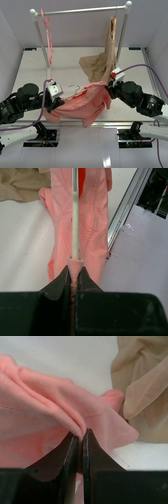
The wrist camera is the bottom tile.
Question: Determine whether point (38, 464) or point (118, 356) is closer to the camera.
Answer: point (38, 464)

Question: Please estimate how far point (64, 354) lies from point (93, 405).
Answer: about 364 millimetres

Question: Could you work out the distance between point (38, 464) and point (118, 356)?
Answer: about 431 millimetres

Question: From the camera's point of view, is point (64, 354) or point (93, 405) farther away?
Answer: point (64, 354)

